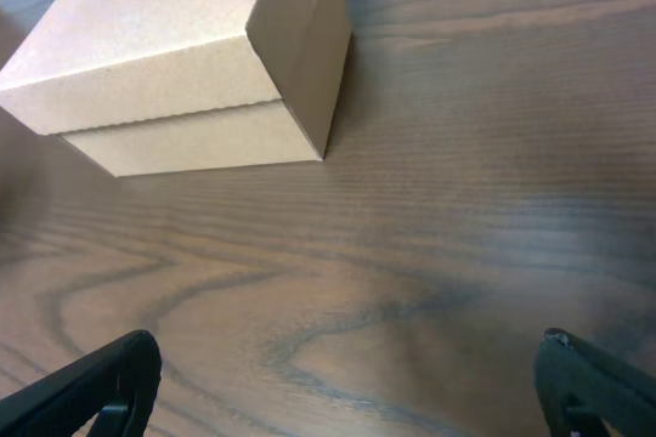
Operator: The gripper needs to line up with the box lid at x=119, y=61; what side-to-side move does that take? I need it in centimetres.
Robot: 11.5 left
Operator: Determine, in the wrist camera frame, whether the TCP must shift up or down to point straight at the box lid.
Robot: up
Operator: How much more forward travel do the fingers need to be level with the box lid? I need it in centimetres. Digits only.
Robot: 14.3
